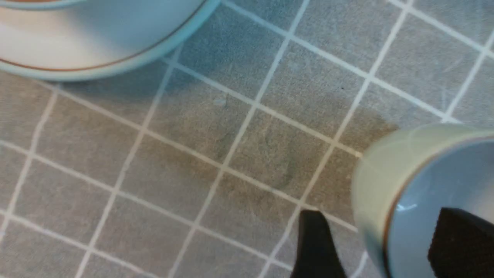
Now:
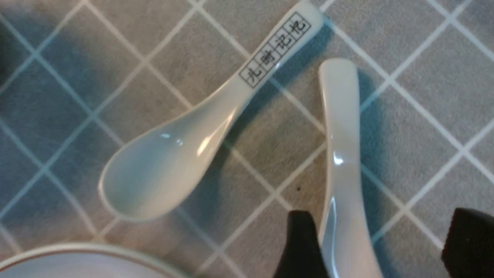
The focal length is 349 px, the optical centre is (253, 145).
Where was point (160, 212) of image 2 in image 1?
out of view
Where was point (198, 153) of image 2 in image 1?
out of view
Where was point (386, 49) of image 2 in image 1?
out of view
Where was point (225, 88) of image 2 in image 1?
out of view
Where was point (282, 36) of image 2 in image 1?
out of view
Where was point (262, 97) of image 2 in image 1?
out of view
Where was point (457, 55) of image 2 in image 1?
out of view
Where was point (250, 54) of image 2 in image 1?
out of view
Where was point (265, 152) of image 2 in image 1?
out of view
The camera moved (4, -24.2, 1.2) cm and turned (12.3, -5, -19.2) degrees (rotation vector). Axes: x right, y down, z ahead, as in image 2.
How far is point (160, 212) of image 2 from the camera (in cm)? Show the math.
Same point in image 1: out of view, so can't triangulate
Depth: about 15.8 cm
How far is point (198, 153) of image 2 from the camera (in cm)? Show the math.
Same point in image 1: out of view, so can't triangulate
Depth: about 16.8 cm
